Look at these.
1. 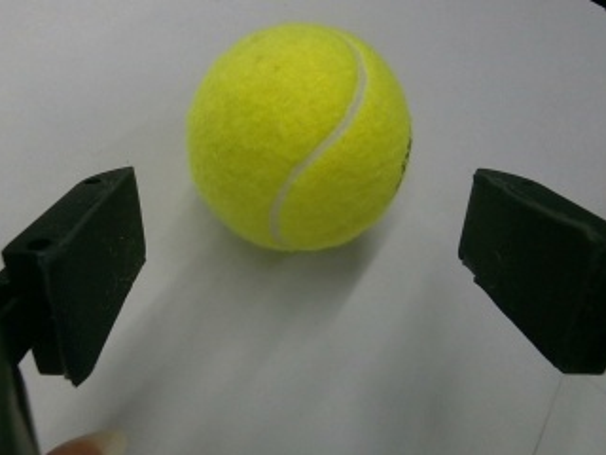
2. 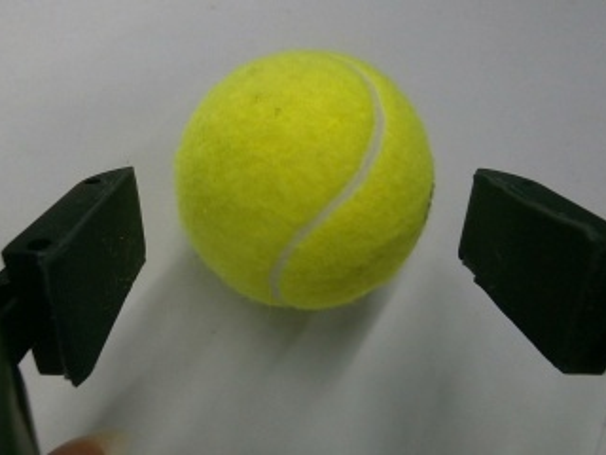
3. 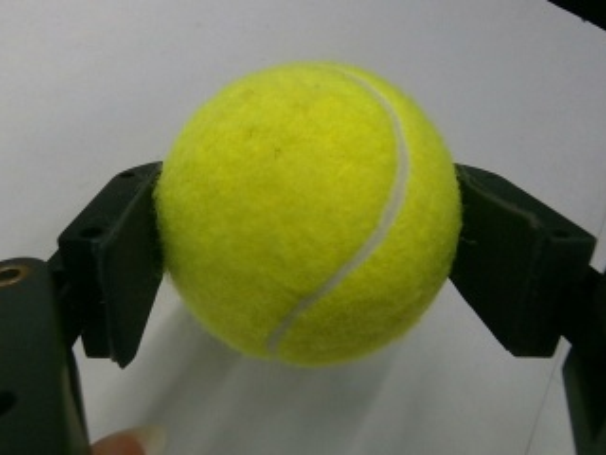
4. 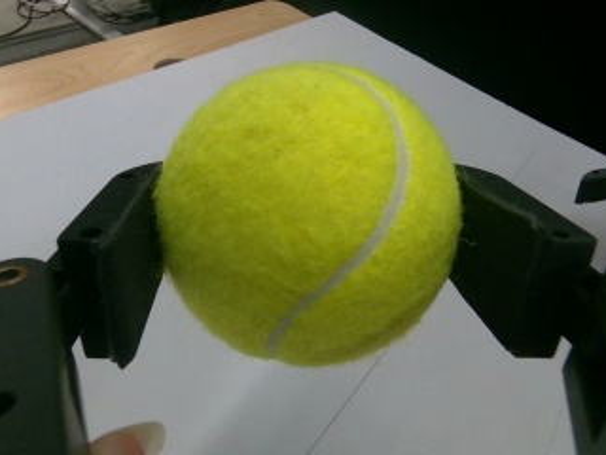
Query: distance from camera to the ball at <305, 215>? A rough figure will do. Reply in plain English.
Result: The ball at <305, 215> lies at roughly 8 cm from the camera.
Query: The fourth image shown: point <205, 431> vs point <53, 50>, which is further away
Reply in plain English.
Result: Between point <205, 431> and point <53, 50>, the object deeper in the scene is point <53, 50>.
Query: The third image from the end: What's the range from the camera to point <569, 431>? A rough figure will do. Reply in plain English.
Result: Measured from the camera, point <569, 431> is 13 cm away.
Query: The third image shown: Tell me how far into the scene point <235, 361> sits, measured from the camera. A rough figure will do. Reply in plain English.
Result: The range from the camera to point <235, 361> is 13 cm.
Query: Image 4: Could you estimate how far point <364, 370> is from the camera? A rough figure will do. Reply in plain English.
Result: The distance between the camera and point <364, 370> comes out to 22 cm.
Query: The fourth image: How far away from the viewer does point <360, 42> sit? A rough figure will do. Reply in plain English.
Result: The range from the camera to point <360, 42> is 51 cm.
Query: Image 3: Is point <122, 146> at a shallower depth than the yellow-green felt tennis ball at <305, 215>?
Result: No.
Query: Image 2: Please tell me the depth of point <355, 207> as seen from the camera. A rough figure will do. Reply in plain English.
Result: Point <355, 207> sits 8 cm from the camera.
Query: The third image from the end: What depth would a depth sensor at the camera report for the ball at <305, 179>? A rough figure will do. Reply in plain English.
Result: The camera is separated from the ball at <305, 179> by 8 cm.
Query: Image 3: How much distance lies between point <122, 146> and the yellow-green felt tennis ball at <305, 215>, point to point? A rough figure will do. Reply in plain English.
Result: Measured in 3D, the distance from point <122, 146> to the yellow-green felt tennis ball at <305, 215> is 11 cm.
